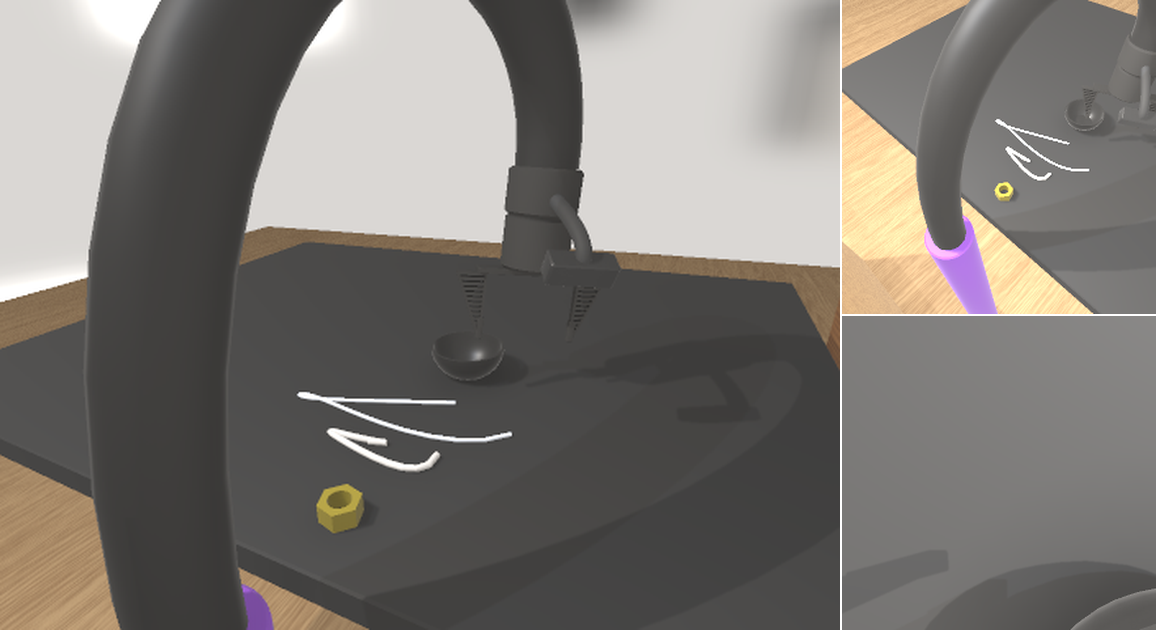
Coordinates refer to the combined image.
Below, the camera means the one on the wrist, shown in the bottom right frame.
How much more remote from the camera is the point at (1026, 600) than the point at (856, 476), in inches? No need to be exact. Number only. 1
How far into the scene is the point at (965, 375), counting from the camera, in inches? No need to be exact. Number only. 6
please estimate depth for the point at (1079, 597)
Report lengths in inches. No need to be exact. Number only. 8
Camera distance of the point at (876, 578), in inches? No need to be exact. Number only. 7
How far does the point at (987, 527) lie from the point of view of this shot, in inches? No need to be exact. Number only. 7
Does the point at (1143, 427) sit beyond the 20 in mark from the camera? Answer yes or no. no
